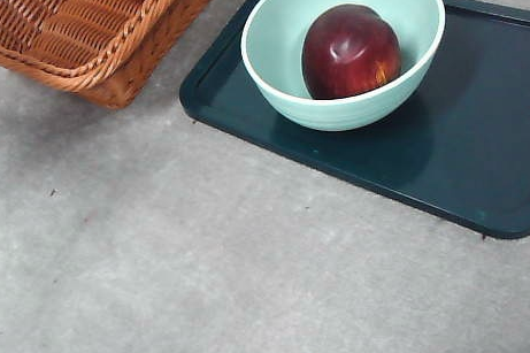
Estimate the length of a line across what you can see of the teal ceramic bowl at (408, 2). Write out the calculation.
Physical span ≈ 11.1 cm
Opposite edges: (242, 54), (434, 54)
Span in pixels = 434 − 242 = 192 px
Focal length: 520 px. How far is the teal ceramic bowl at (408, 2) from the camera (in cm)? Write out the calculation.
Depth = focal length × physical span / span in pixels = 520 × 11.1 / 192 = 30.1 cm
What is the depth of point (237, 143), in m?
0.376
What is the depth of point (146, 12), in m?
0.372
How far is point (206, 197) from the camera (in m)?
0.362
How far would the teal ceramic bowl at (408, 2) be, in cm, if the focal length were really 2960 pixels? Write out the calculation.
Depth = focal length × physical span / span in pixels = 2960 × 11.1 / 192 = 171.1 cm
